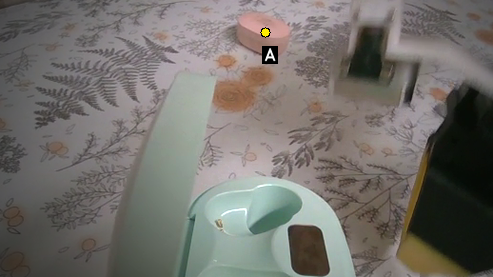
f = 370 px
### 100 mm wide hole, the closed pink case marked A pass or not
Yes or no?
yes

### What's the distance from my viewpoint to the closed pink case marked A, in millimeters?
about 376 mm

